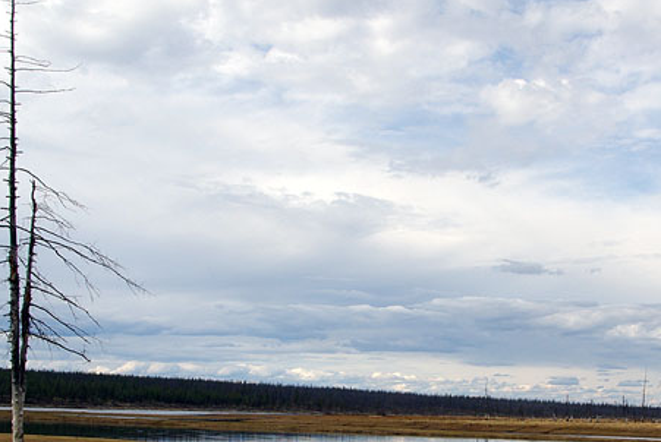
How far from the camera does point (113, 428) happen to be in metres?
68.0

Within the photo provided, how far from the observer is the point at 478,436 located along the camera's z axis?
76863 mm

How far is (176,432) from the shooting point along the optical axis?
213 ft

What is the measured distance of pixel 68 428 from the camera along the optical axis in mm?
64882

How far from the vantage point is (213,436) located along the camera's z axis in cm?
6118

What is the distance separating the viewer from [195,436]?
6004 cm

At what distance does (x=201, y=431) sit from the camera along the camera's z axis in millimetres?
70435
